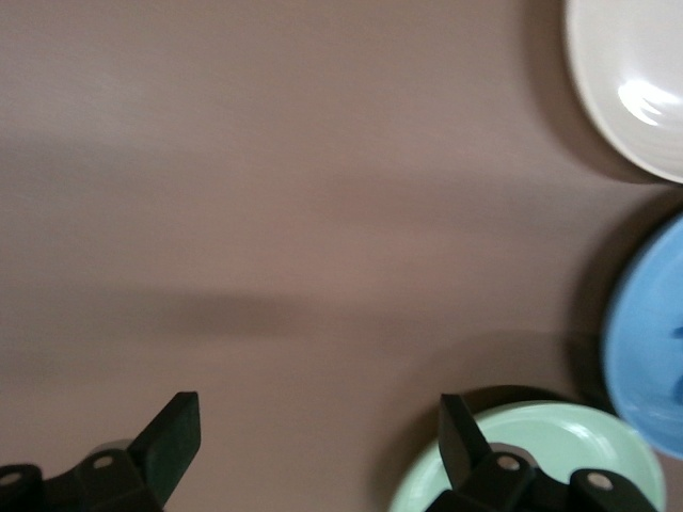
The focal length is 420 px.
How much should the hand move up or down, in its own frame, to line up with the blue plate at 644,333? up: 0.3 cm
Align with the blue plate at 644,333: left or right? right
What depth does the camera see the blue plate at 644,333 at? about 27.8 cm
